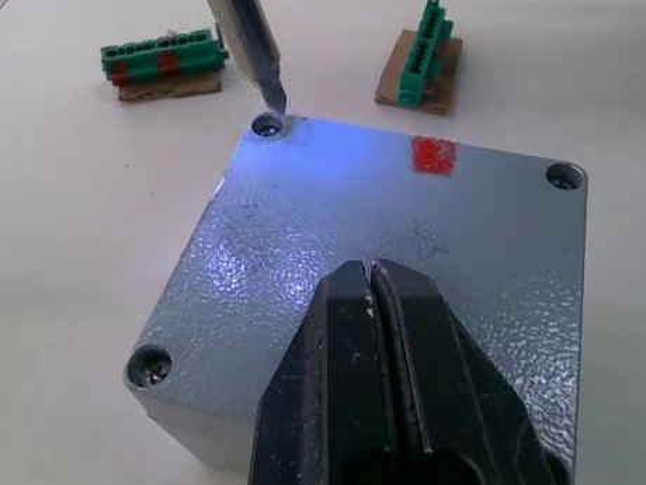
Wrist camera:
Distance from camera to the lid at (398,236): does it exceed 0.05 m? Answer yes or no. Yes.
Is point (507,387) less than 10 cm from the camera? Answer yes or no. Yes.
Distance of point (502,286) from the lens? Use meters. 0.092 m.
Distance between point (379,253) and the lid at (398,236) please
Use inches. 0.2 in.
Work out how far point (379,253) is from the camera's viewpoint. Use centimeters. 9.6 cm.
